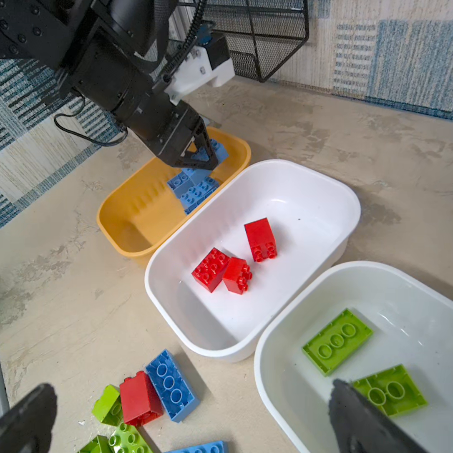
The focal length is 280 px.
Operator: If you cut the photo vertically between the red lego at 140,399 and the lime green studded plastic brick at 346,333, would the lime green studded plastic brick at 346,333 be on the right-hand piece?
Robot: Yes.
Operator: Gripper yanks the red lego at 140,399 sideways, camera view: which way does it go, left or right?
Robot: Right.
